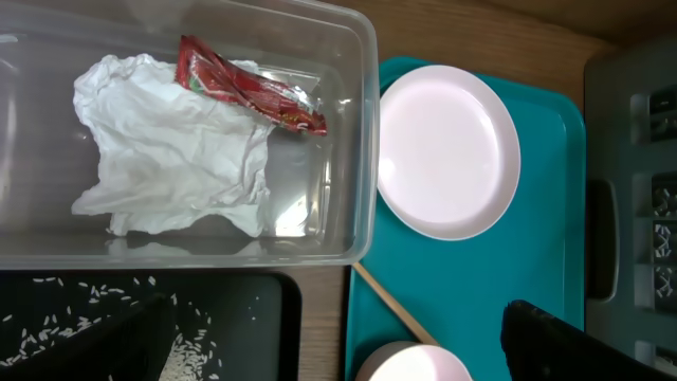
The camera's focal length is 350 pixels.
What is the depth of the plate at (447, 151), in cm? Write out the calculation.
True size ≈ 18.7 cm
Edge pixels: (447, 240), (452, 67)
Size in the image = √((452 − 447)² + (240 − 67)²) = 173 px
Distance from the camera = focal length × true size / size in the image = 350 × 18.7 / 173 = 37.8 cm
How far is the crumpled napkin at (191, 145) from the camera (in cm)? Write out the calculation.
True size ≈ 13.2 cm
Edge pixels: (97, 144), (266, 146)
Size in the image = √((266 − 97)² + (146 − 144)²) = 169 px
Distance from the camera = focal length × true size / size in the image = 350 × 13.2 / 169 = 27.3 cm
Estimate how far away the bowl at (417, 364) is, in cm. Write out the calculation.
True size ≈ 8.8 cm
Edge pixels: (365, 360), (459, 360)
Size in the image = 459 − 365 = 94 px
Distance from the camera = focal length × true size / size in the image = 350 × 8.8 / 94 = 32.8 cm
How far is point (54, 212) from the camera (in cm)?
27.2
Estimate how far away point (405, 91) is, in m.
0.366
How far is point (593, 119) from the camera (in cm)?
44.8
